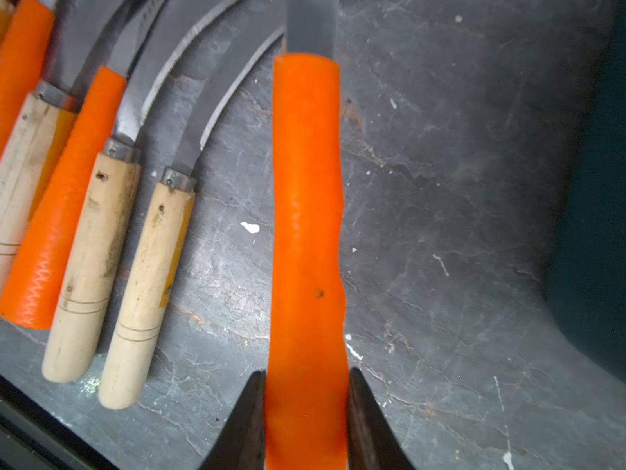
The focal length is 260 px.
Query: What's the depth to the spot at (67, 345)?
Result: Depth: 145 millimetres.
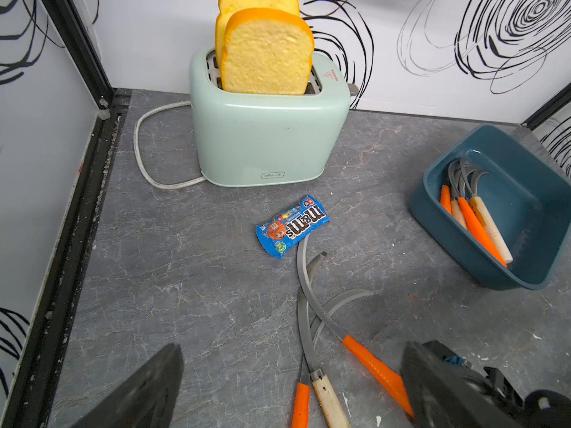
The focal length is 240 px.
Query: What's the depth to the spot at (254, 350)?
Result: Depth: 312 millimetres.
